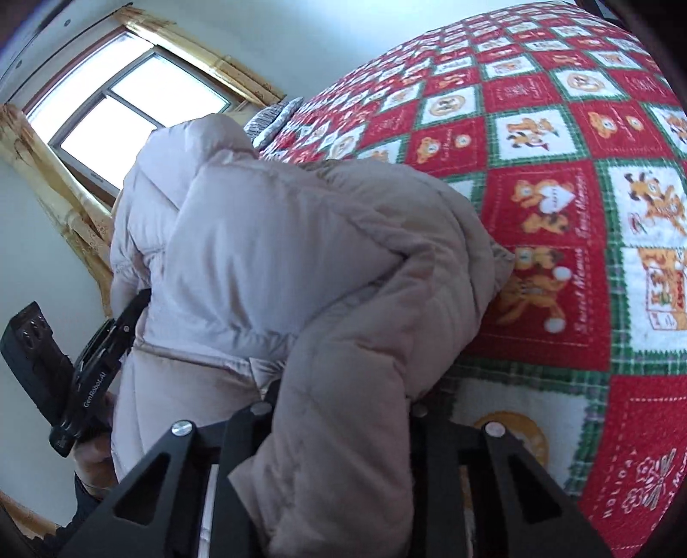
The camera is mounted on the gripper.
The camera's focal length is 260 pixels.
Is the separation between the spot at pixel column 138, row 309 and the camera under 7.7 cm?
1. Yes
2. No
2.
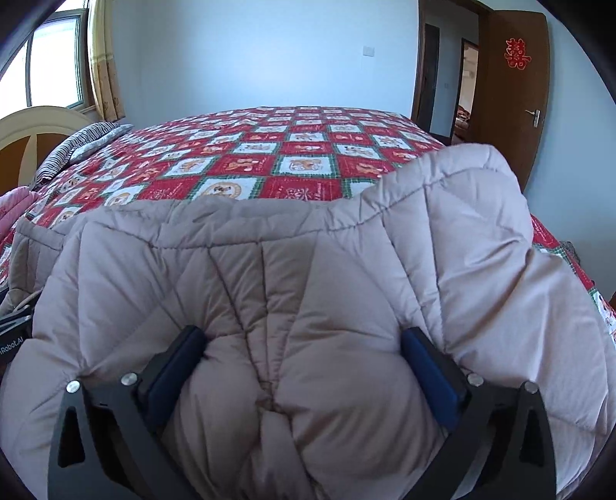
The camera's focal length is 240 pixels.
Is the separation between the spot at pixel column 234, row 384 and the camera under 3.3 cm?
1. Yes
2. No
2.
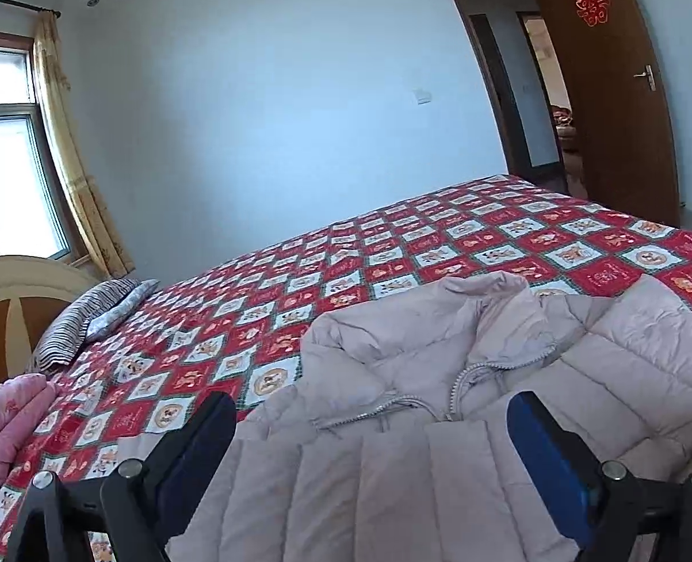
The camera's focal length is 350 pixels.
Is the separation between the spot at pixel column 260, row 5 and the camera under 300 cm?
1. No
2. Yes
2.
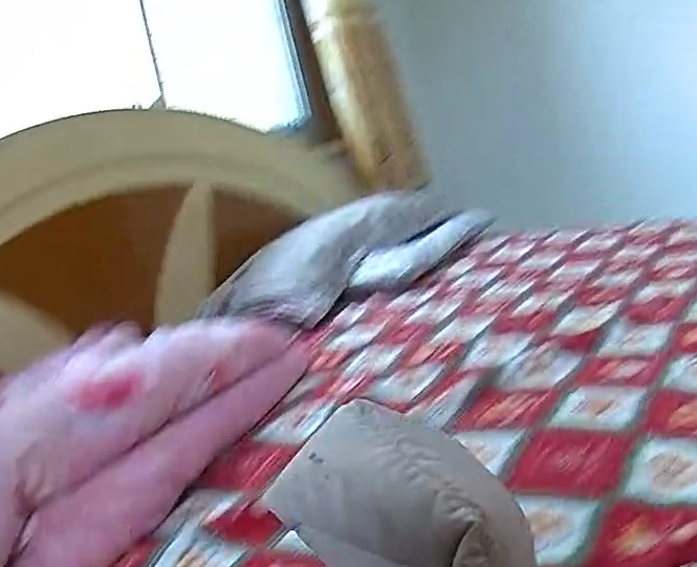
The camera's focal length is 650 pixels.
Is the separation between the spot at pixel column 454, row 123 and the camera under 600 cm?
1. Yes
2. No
1.
